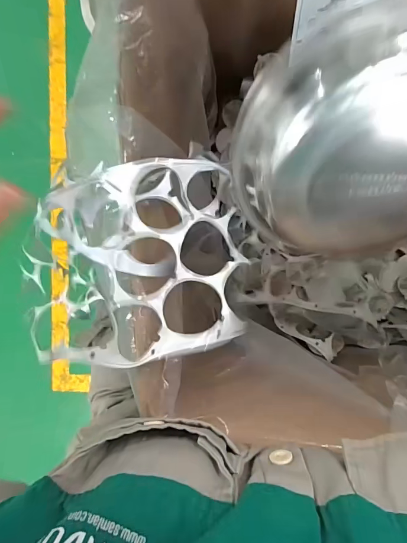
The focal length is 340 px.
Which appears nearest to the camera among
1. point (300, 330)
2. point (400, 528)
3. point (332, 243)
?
point (400, 528)

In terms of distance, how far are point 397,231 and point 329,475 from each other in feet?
0.640

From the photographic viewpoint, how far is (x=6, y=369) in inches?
18.46

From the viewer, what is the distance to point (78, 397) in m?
0.568

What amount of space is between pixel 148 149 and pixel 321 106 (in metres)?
0.143

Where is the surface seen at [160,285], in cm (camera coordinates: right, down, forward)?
(-3.8, 1.3, 29.6)

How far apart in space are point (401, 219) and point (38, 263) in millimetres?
362

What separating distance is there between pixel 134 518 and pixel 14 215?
0.181 meters

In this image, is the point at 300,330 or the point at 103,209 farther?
the point at 300,330

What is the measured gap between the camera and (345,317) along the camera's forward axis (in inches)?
20.47

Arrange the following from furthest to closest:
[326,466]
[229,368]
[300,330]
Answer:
[300,330]
[229,368]
[326,466]

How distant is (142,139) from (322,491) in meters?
0.286

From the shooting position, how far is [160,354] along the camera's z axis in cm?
27.9

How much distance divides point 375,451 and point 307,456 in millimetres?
43

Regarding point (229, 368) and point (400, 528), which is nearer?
point (400, 528)

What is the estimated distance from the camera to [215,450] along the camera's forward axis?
207 millimetres

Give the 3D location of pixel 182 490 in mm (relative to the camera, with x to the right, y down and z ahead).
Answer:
(-12, 122, 189)

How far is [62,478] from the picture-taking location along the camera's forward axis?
0.210 metres

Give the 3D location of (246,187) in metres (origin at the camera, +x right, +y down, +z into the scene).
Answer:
(0.036, -0.070, 0.285)

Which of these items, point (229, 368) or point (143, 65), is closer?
point (143, 65)

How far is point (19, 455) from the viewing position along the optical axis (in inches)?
18.80

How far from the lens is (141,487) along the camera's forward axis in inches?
7.37

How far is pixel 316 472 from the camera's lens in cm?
21.3
